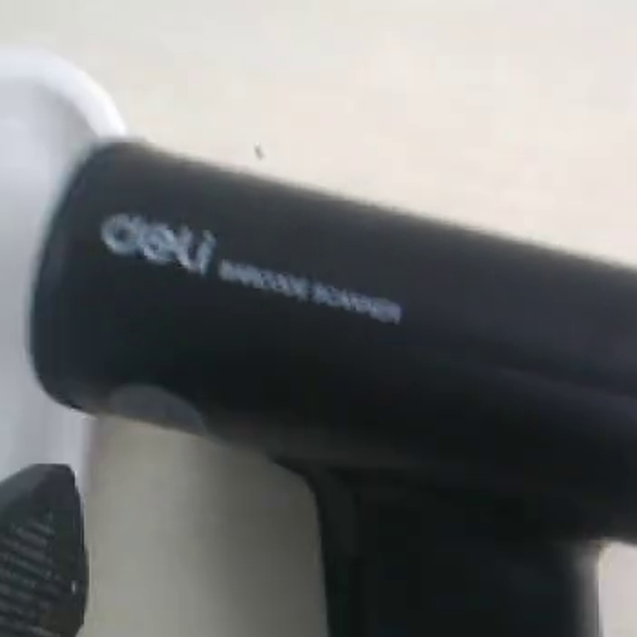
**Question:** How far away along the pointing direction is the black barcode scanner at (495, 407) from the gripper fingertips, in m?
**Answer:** 0.009 m

